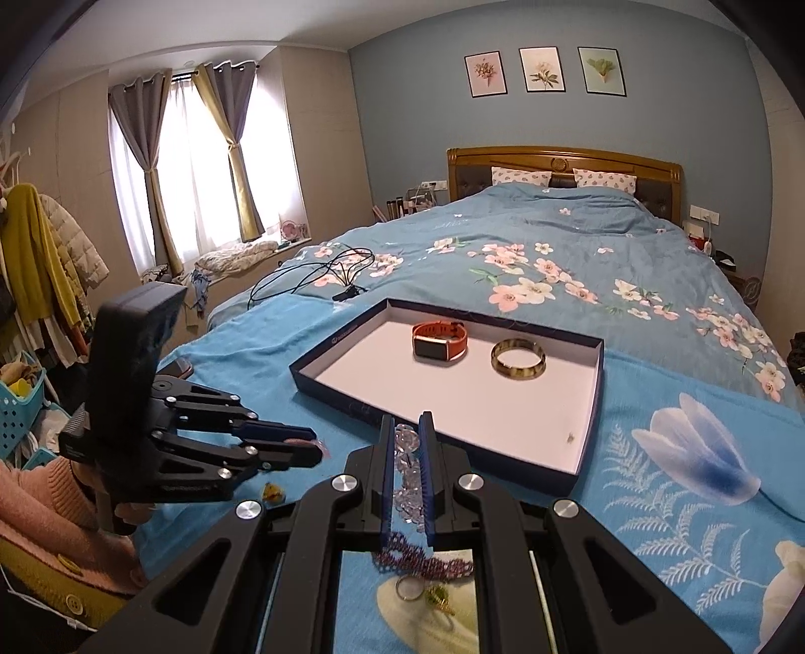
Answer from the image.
Question: I need the width of the orange-strapped watch.
Answer: 6.2 centimeters

Question: Which is further off, the phone located at 180,369 or the orange-strapped watch?
Answer: the phone

